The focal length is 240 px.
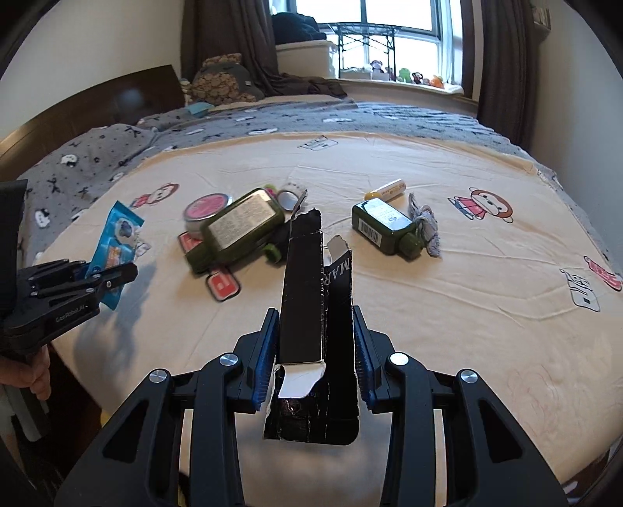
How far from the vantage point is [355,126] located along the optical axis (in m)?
0.58

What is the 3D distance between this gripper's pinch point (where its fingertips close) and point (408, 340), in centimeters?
7.9

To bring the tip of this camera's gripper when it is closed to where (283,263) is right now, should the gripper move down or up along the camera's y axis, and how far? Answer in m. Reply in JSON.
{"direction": "up", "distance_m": 0.030}

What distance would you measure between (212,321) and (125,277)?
8.7 centimetres

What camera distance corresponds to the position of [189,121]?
1.00m

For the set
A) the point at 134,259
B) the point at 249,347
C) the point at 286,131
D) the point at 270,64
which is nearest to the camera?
the point at 249,347

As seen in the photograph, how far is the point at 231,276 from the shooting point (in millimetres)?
219

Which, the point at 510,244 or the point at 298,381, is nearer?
the point at 298,381

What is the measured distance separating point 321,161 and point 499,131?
148.1cm

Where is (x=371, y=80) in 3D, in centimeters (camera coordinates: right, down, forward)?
(41.3, -120.0, 127.3)

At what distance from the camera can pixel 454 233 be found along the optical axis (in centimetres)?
24.0

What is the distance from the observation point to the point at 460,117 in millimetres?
841

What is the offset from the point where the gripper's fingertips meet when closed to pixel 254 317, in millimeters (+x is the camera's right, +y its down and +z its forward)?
(-46, 12, 54)

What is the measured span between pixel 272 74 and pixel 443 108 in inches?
46.79

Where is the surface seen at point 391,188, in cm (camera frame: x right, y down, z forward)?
(10.4, -8.8, 29.1)

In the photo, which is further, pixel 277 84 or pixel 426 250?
pixel 277 84

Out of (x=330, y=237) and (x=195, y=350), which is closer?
(x=195, y=350)

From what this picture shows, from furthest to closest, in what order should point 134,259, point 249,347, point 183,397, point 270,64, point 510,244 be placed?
point 270,64 → point 134,259 → point 510,244 → point 249,347 → point 183,397

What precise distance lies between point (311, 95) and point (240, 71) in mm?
560

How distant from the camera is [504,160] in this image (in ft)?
1.33

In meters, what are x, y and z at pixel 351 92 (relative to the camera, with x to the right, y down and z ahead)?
(0.272, -1.114, 1.337)

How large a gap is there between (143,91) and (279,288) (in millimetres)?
1707

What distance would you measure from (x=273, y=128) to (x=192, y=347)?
2.119ft

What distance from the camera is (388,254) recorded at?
224 mm

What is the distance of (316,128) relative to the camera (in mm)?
586

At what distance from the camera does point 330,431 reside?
0.255 ft

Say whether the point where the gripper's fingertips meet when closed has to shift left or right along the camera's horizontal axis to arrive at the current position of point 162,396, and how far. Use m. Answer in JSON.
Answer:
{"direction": "left", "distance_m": 0.046}
